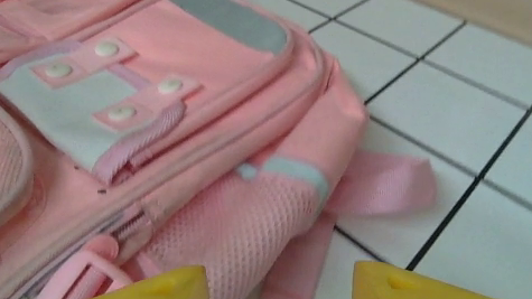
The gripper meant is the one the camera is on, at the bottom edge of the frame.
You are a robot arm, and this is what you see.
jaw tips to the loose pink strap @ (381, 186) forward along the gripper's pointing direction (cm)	14.4
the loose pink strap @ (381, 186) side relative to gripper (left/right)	right
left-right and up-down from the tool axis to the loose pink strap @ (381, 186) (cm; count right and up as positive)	(6.2, -7.4)
